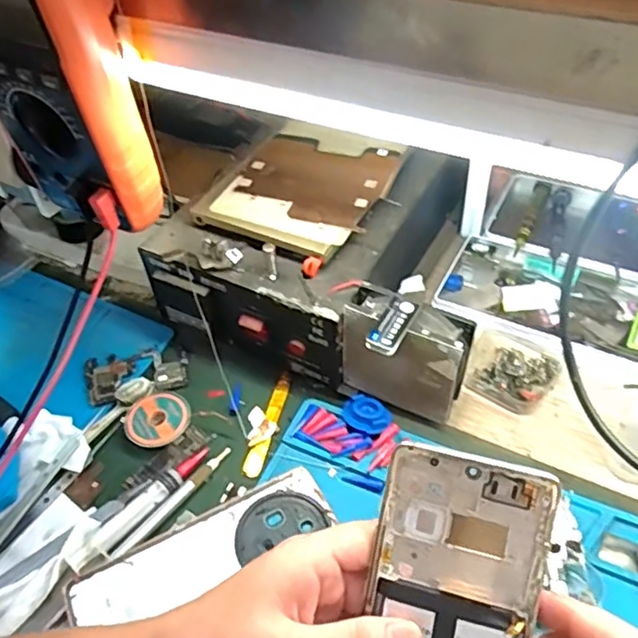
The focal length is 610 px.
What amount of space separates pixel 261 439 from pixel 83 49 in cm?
26.6

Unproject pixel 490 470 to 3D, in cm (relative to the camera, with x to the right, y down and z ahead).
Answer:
(7.7, 6.8, 27.4)

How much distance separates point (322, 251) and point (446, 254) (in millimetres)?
178

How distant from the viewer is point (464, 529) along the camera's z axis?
27.7 cm

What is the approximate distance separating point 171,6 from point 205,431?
0.882 ft

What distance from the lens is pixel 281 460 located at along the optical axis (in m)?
0.414

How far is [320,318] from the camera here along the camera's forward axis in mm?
394

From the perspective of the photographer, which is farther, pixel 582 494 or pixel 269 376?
pixel 269 376

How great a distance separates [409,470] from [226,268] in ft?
0.671

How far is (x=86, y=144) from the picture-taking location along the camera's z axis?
32.9 cm

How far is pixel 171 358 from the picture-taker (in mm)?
486

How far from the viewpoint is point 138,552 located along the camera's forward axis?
1.215 ft

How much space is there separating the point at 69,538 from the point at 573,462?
328 mm

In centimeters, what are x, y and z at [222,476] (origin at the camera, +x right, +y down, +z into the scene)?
(-6.6, 10.7, 41.1)

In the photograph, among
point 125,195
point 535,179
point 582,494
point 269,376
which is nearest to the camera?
point 125,195

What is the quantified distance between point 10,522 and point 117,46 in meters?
0.295

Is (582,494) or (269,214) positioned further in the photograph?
(269,214)

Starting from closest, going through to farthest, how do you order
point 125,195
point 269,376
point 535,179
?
point 125,195 → point 269,376 → point 535,179

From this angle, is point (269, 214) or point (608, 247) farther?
point (608, 247)

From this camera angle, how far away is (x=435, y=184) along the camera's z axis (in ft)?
1.550

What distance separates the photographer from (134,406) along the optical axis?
43.9 centimetres

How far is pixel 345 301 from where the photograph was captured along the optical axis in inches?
15.82

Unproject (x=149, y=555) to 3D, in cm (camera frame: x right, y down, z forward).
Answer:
(-10.3, 14.4, 36.9)
